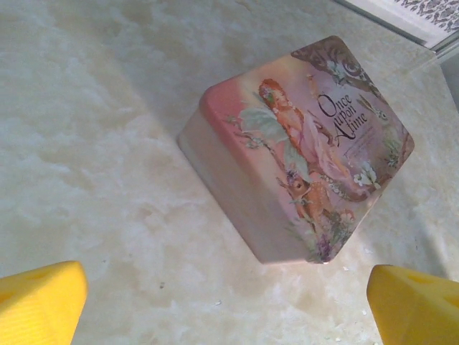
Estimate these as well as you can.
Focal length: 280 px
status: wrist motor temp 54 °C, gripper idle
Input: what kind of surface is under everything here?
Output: A pale, marbled-looking surface
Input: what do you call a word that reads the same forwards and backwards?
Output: It's called a palindrome.
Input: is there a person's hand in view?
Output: No, none visible.
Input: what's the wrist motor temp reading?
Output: 54 °C
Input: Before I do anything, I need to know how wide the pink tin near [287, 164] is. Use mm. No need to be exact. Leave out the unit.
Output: 176
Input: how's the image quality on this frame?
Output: It's a bit soft and grainy, with slightly washed-out colours.
